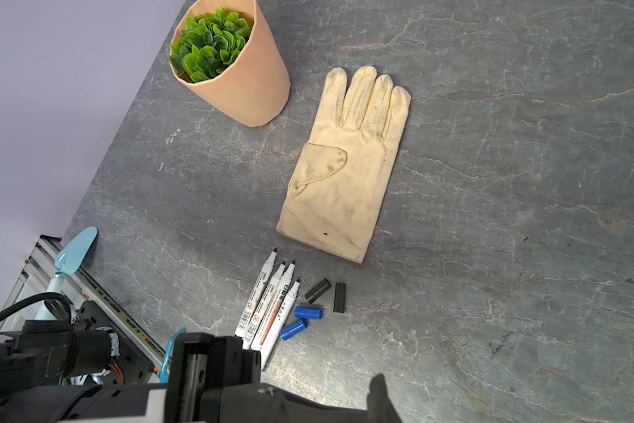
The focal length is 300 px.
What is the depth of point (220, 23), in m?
0.385
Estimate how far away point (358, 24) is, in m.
0.457
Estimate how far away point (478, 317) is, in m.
0.322
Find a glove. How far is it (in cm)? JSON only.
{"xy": [345, 167], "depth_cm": 40.8}
